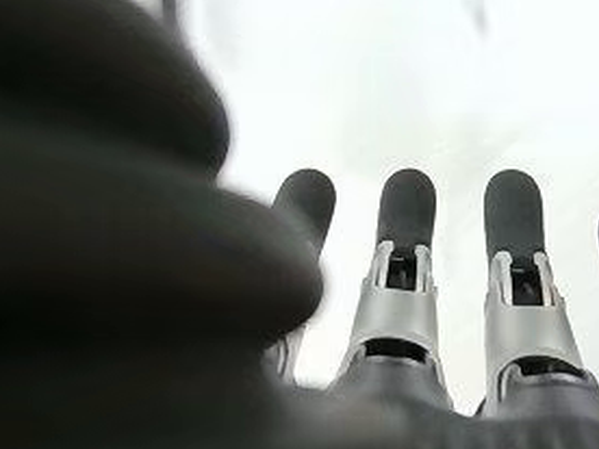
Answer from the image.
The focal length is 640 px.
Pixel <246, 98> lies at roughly 24.0in from the camera.
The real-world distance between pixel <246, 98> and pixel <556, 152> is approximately 11.5in.
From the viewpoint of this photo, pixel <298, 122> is 24.0in away.
